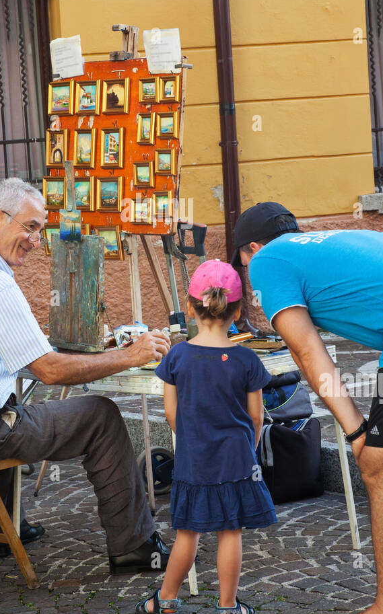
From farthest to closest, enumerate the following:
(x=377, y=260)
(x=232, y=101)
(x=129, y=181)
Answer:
(x=232, y=101) > (x=129, y=181) > (x=377, y=260)

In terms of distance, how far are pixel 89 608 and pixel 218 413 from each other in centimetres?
83

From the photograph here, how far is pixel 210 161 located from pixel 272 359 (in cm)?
385

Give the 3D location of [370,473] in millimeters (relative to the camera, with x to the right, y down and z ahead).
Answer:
(512, 476, 2984)

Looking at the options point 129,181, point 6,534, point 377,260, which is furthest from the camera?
point 129,181

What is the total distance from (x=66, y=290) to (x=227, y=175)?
3352 millimetres

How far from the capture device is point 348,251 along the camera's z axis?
9.74 feet

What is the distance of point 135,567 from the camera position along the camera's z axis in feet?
12.4

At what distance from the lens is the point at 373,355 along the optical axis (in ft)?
22.7

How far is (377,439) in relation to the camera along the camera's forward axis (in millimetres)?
2941

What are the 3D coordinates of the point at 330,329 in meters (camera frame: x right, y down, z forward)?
(0.42, 0.07, 3.11)

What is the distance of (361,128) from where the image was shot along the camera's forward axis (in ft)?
25.5

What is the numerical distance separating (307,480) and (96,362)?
4.13 ft

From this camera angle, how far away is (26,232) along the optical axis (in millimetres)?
3825

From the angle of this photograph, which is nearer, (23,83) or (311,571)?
(311,571)

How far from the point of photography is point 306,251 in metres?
2.99

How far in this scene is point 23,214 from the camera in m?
3.80

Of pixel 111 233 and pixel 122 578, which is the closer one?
pixel 122 578

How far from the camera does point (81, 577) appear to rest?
3759 millimetres

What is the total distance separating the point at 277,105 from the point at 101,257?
3.72 metres

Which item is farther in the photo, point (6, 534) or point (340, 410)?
point (6, 534)

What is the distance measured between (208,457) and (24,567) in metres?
0.88

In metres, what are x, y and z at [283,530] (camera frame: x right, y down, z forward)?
(0.36, 0.88, 4.11)
